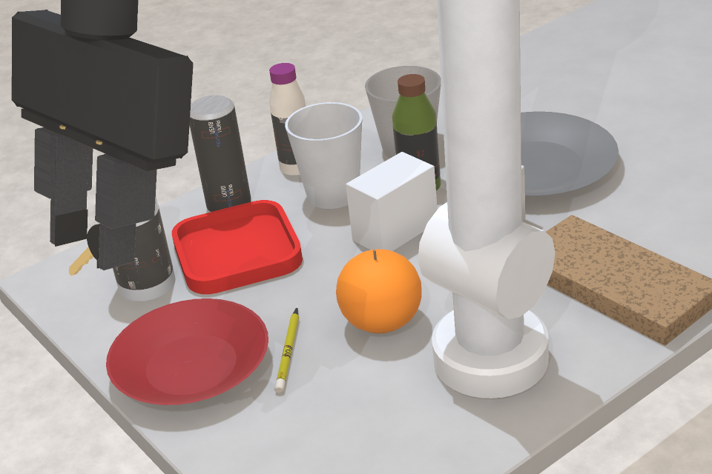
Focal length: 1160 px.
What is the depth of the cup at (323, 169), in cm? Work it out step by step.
Real size ~ 12.2 cm
Edge pixels: (323, 103), (323, 208)
Size in the image = 208 - 103 = 105 px
Depth = focal length * real size / size in the image = 1160 * 12.2 / 105 = 134.8 cm
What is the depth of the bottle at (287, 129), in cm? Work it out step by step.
Real size ~ 13.8 cm
Edge pixels: (287, 63), (287, 174)
Size in the image = 174 - 63 = 111 px
Depth = focal length * real size / size in the image = 1160 * 13.8 / 111 = 144.2 cm
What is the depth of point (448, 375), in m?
1.053
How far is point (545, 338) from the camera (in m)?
1.059
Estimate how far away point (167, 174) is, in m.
3.195
